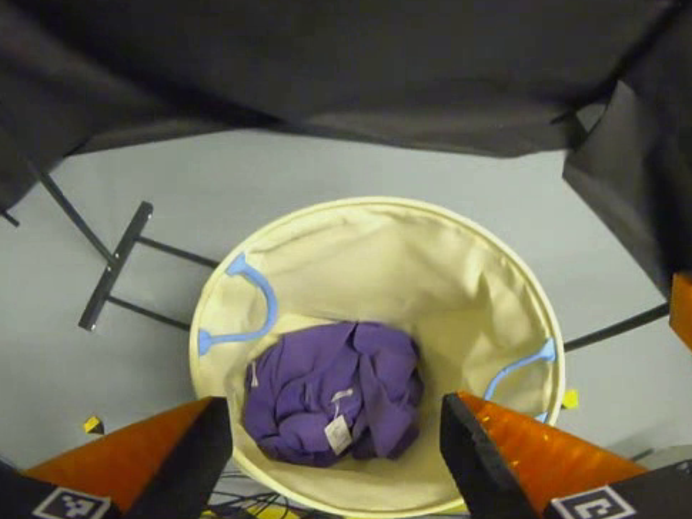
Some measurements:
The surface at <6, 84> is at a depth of 64 cm.
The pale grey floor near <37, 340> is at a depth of 75 cm.
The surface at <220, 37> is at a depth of 65 cm.
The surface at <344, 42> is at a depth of 69 cm.
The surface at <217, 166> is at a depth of 96 cm.
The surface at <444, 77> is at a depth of 81 cm.
